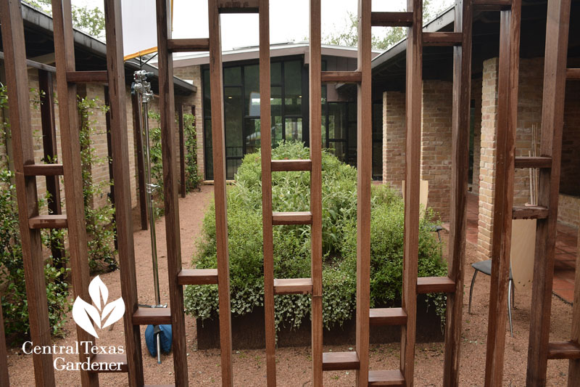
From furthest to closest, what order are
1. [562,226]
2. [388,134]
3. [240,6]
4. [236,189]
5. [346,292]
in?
[388,134] → [562,226] → [236,189] → [346,292] → [240,6]

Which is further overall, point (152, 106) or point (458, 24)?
point (152, 106)

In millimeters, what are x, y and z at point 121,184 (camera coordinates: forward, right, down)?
(1299, -509, -28)

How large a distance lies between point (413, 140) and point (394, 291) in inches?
99.4

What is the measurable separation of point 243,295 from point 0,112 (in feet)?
10.6

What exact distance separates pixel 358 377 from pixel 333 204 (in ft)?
12.2

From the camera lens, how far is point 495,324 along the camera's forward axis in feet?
4.54

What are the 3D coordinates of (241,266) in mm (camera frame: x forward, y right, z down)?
(3670, -417, 618)

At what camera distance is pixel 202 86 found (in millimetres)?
14602

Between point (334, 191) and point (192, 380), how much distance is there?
9.47 feet

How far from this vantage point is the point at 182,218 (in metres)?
9.41

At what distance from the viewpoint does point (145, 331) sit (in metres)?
3.58

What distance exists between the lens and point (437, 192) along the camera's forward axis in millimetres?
8477

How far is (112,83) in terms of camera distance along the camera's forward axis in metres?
1.22

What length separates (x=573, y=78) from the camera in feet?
4.39

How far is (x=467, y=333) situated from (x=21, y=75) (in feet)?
12.5

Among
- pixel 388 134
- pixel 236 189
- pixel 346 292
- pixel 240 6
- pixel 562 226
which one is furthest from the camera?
pixel 388 134

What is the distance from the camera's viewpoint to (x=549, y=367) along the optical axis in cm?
325

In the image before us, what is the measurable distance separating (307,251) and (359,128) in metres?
2.73

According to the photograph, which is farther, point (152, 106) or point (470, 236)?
point (152, 106)

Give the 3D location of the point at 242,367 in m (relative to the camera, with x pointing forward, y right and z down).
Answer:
(3.33, -0.37, 1.34)

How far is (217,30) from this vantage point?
4.10 feet
